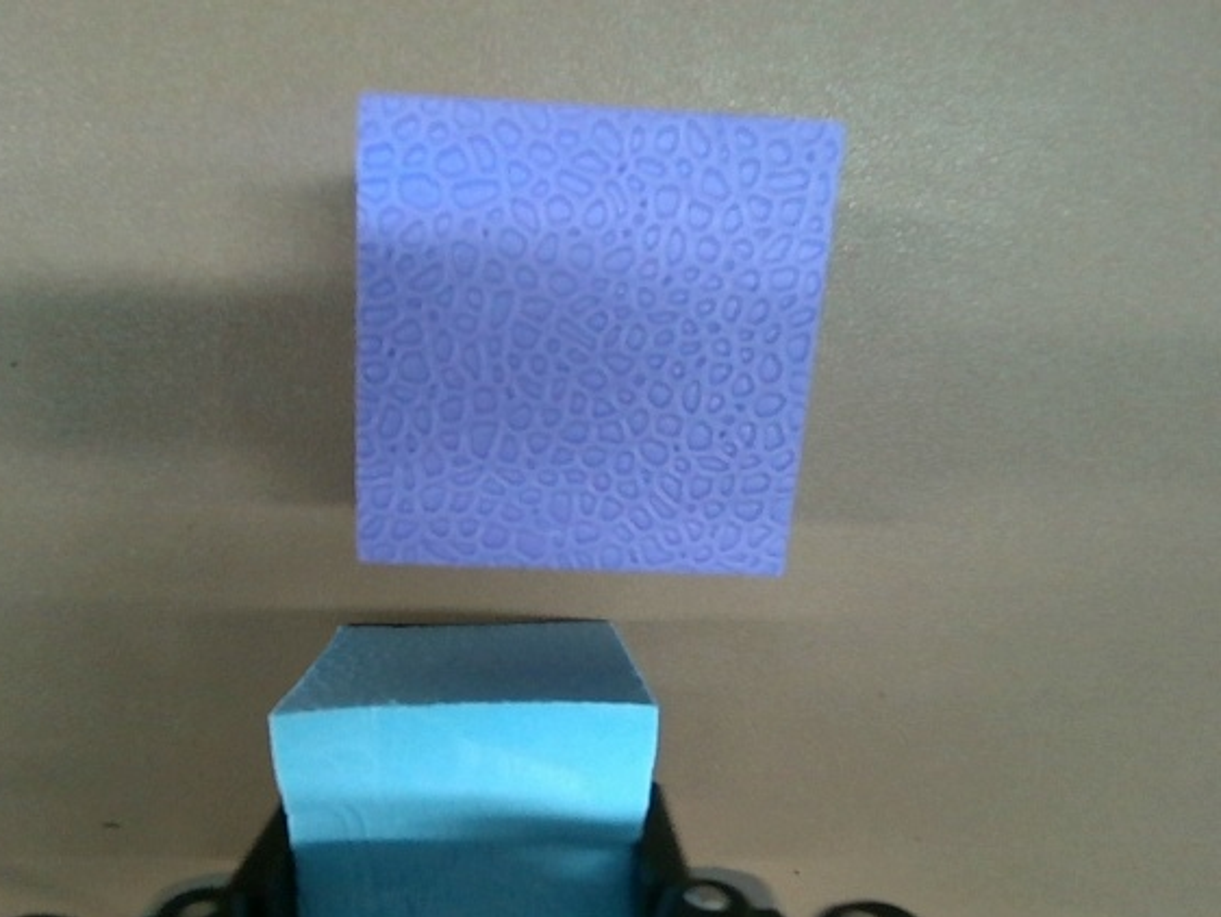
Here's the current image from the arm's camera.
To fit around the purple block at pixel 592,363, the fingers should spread 6 centimetres.
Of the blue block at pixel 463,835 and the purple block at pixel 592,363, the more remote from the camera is the blue block.
